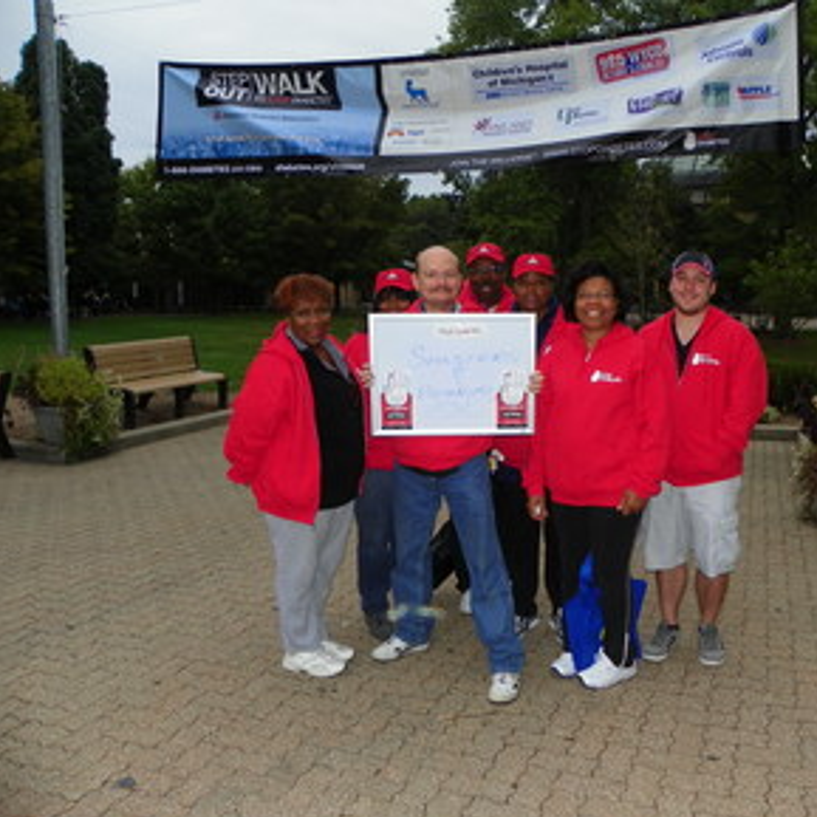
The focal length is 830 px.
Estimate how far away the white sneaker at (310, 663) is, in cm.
345.3
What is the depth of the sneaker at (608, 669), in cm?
339.0
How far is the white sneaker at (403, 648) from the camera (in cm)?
361.7
